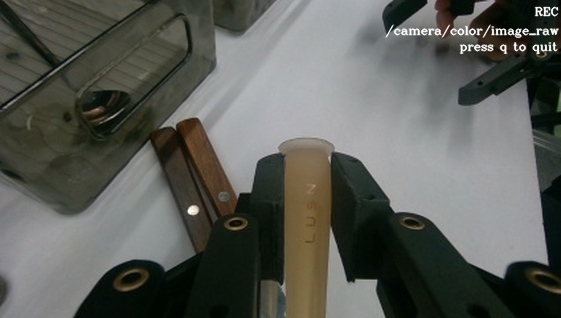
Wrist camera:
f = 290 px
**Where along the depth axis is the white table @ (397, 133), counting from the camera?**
I'd estimate 22.0cm.

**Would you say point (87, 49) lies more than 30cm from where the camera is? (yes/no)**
No

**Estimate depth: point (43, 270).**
14.0cm from the camera.

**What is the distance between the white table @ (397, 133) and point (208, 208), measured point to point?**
Estimated: 15.1cm.

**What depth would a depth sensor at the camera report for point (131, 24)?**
About 13.3cm.

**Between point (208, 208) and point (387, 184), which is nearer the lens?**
Point (208, 208) is the nearer one.

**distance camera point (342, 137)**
I'd say 21.1cm.

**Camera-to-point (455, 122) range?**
About 23.5cm from the camera.

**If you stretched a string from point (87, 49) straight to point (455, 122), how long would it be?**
It's about 25.3cm.

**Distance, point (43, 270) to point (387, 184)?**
About 20.0cm apart.

